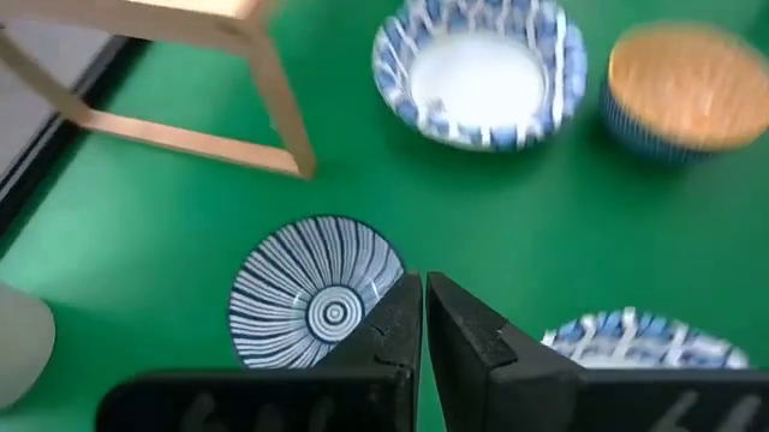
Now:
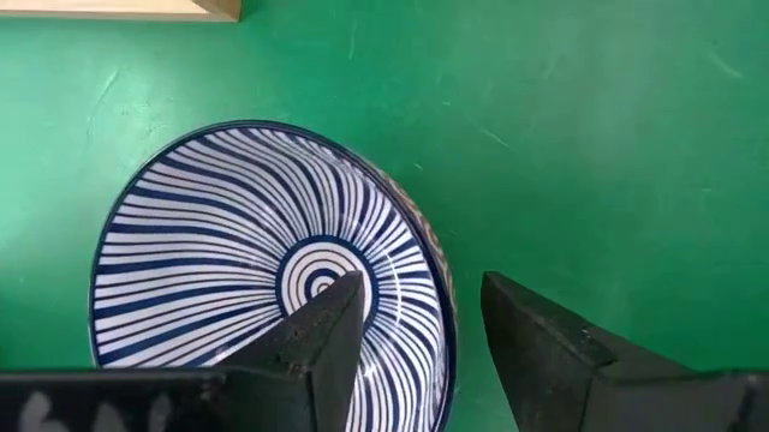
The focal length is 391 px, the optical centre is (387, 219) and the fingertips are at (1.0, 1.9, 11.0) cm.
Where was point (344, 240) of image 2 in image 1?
[350, 286]
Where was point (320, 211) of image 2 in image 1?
[341, 265]
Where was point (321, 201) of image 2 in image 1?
[343, 258]
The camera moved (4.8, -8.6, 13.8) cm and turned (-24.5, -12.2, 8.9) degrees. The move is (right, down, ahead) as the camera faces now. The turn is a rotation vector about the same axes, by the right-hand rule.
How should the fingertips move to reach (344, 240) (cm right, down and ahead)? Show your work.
Match in image 1: (350, 286)
Lens distortion: small
Corrected for the turn = (350, 286) rotated by (24.5, 12.2, -8.9) degrees = (432, 114)
Disparity in y = 114 - 240 = -126 px
Pixels from centre = 114 - 219 = -105 px
Depth = (focal length × move down - pixels from centre × move ahead) / disparity = (391 × (-8.6) - (-105) × 13.8) / (-126) = (-3362.6 - (-1449)) / (-126) = -1913.6 / (-126) = 15.2 cm
Right of the camera = (x - centre x) × depth / focal length = (344 - 387) × 15.2 / 391 = -1.7 cm
Down from the camera = (y - centre y) × depth / focal length = (240 - 219) × 15.2 / 391 = 0.8 cm
From the fingertips = (right, down, depth) - fingertips = (-1.7, 0.8, 15.2) - (1.0, 1.9, 11.0) = (-2.7, -1.1, 4.2) cm
Between the fingers? no
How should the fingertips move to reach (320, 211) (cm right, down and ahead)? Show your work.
Match in image 1: (341, 265)
Lens distortion: small
Corrected for the turn = (341, 265) rotated by (24.5, 12.2, -8.9) degrees = (420, 94)
Disparity in y = 94 - 211 = -117 px
Pixels from centre = 94 - 219 = -125 px
Depth = (focal length × move down - pixels from centre × move ahead) / disparity = (391 × (-8.6) - (-125) × 13.8) / (-117) = (-3362.6 - (-1725)) / (-117) = -1637.6 / (-117) = 14.0 cm
Right of the camera = (x - centre x) × depth / focal length = (320 - 387) × 14.0 / 391 = -2.4 cm
Down from the camera = (y - centre y) × depth / focal length = (211 - 219) × 14.0 / 391 = -0.3 cm
From the fingertips = (right, down, depth) - fingertips = (-2.4, -0.3, 14.0) - (1.0, 1.9, 11.0) = (-3.4, -2.2, 3.0) cm
Between the fingers? no
